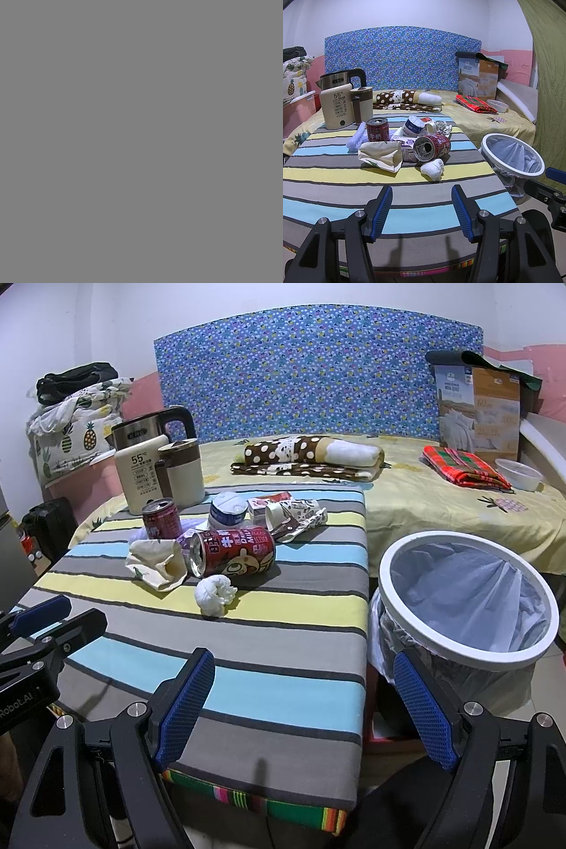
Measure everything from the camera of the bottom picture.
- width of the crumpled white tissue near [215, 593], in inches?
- About 1.5 inches
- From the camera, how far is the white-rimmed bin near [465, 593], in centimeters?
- About 37.9 centimeters
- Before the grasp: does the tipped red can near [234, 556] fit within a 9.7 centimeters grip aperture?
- Yes
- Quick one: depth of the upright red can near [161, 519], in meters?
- About 0.319 meters
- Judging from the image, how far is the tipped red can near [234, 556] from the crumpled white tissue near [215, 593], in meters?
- About 0.044 meters
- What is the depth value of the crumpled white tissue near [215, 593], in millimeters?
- About 264 millimeters
